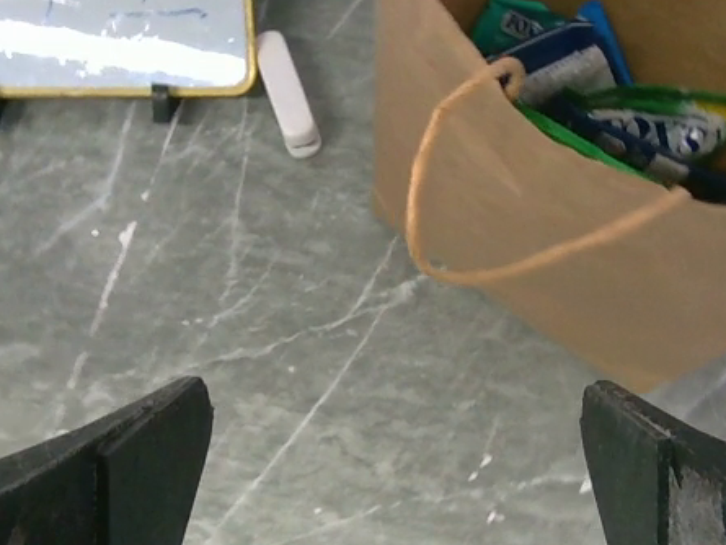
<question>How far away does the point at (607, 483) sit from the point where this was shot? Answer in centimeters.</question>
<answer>roughly 12.6 cm</answer>
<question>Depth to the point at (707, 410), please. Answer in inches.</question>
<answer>roughly 18.6 in</answer>
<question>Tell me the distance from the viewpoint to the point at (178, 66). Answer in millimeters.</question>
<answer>roughly 549 mm</answer>
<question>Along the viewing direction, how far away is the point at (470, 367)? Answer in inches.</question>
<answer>roughly 19.5 in</answer>
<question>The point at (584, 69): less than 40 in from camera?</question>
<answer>yes</answer>
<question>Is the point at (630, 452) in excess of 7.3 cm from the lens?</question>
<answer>yes</answer>
